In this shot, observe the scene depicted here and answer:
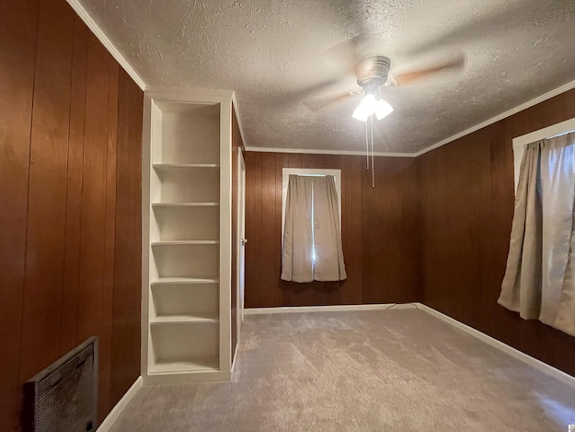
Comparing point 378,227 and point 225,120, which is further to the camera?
point 378,227

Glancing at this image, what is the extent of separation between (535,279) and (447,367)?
1043 mm

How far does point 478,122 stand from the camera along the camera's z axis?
103 inches

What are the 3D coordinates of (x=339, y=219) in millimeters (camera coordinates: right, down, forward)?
(746, 53, 3554)

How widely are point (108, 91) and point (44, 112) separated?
1.76 ft

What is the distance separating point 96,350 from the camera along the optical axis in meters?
1.33

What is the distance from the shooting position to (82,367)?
48.2 inches

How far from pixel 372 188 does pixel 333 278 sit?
4.82 feet

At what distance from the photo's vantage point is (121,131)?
1632 millimetres

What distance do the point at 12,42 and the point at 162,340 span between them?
82.0 inches

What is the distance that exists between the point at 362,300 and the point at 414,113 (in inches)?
101

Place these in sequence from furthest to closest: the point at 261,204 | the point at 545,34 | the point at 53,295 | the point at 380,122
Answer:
1. the point at 261,204
2. the point at 380,122
3. the point at 545,34
4. the point at 53,295

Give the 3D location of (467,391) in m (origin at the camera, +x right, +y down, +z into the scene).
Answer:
(1.32, 1.29, 1.80)

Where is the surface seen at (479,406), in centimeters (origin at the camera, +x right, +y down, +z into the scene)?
(129, 128, 165)

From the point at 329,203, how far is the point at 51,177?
116 inches

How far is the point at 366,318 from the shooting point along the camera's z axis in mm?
3271

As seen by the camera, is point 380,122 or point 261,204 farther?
point 261,204

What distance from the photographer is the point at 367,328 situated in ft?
9.65

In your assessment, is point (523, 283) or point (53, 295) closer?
point (53, 295)

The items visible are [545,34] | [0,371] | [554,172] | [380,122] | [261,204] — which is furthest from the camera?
[261,204]

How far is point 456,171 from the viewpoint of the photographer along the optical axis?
9.86ft

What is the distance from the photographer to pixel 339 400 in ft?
5.65

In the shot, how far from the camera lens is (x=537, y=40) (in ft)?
4.56
